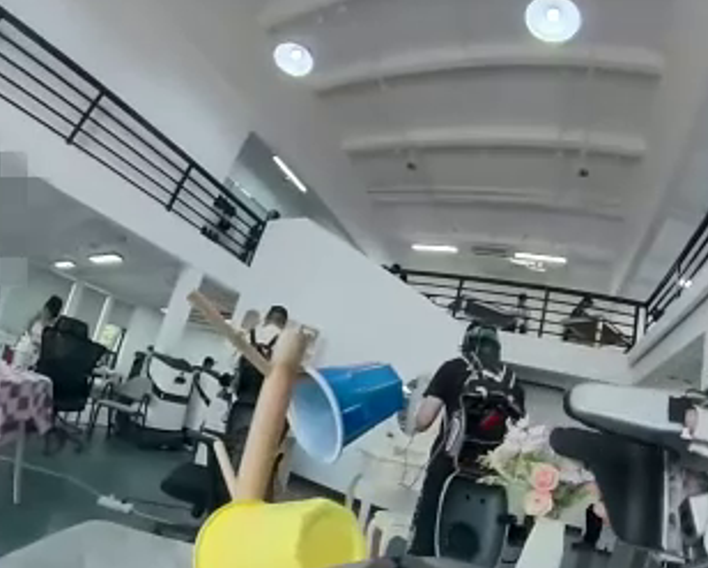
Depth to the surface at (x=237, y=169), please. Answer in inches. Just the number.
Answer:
290.9
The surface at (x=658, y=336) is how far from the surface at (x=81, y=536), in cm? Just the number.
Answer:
451.0
